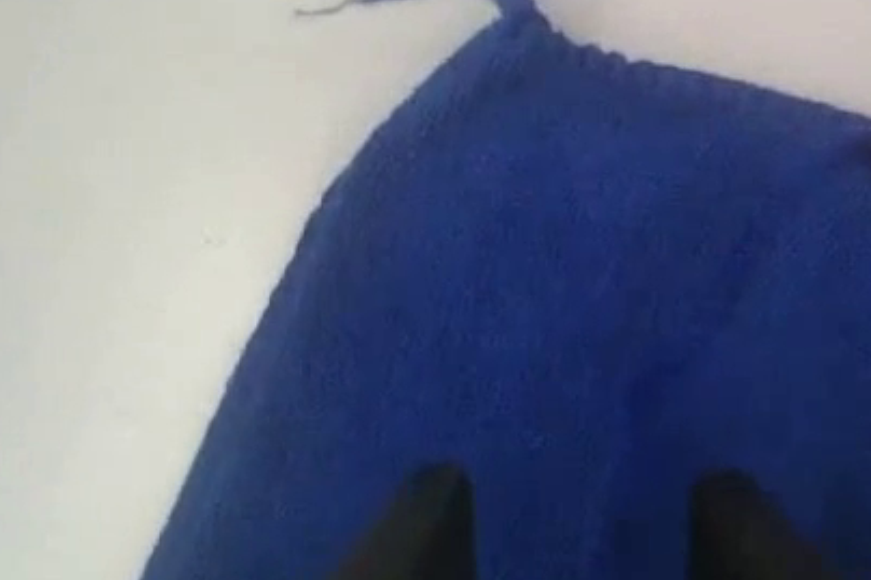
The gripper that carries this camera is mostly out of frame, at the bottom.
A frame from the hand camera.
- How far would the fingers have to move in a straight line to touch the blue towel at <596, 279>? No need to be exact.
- roughly 6 centimeters
